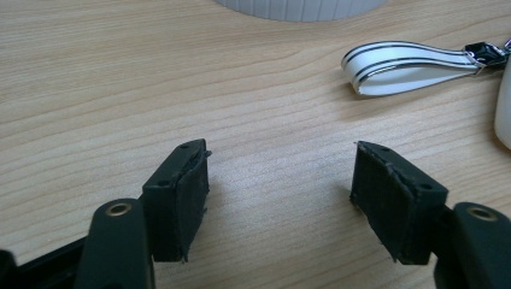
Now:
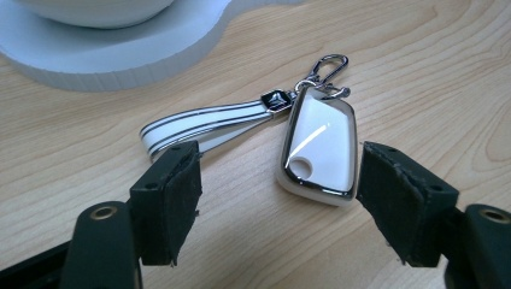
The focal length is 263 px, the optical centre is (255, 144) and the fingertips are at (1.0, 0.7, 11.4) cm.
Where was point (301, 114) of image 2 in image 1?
out of view
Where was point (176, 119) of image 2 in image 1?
[388, 46]
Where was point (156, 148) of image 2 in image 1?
[365, 73]
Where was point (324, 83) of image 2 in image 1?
out of view
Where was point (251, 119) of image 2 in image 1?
[457, 67]
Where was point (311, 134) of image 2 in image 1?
out of view
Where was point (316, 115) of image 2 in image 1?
out of view
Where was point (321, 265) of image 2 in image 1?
out of view
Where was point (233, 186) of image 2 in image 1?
[433, 133]
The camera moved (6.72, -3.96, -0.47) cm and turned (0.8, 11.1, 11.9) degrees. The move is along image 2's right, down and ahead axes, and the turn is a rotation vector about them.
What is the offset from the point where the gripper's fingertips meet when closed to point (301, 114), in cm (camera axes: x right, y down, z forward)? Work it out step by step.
In image 1: out of view, so can't triangulate
Depth ≈ 14.8 cm
Right of the camera = (x − centre x) × depth ÷ focal length = (301 − 255) × 14.8 ÷ 263 = 2.6 cm
Down from the camera = (y − centre y) × depth ÷ focal length = (114 − 144) × 14.8 ÷ 263 = -1.7 cm
Offset = (right, down, depth) − fingertips = (2.6, -1.7, 14.8) − (1.0, 0.7, 11.4) = (1.6, -2.4, 3.4) cm
Between the fingers? no
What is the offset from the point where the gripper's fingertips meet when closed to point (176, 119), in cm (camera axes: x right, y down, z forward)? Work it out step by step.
In image 1: (388, 46)
Lens distortion: small
Without the rotation = (388, 46) rotated by (-0.8, -11.1, -11.9) degrees = (308, 38)
Disparity in x = 308 − 176 = 132 px
Pixels from centre = 308 − 255 = 53 px
Depth = (focal length × move right − pixels from centre × move ahead) ÷ disparity = (263 × 6.72 − 53 × (-0.47)) ÷ 132 = (1767.36 − (-24.91)) ÷ 132 = 1792.27 ÷ 132 = 13.6 cm
Right of the camera = (x − centre x) × depth ÷ focal length = (176 − 255) × 13.6 ÷ 263 = -4.1 cm
Down from the camera = (y − centre y) × depth ÷ focal length = (119 − 144) × 13.6 ÷ 263 = -1.3 cm
Offset = (right, down, depth) − fingertips = (-4.1, -1.3, 13.6) − (1.0, 0.7, 11.4) = (-5.1, -2.0, 2.2) cm
Between the fingers? no
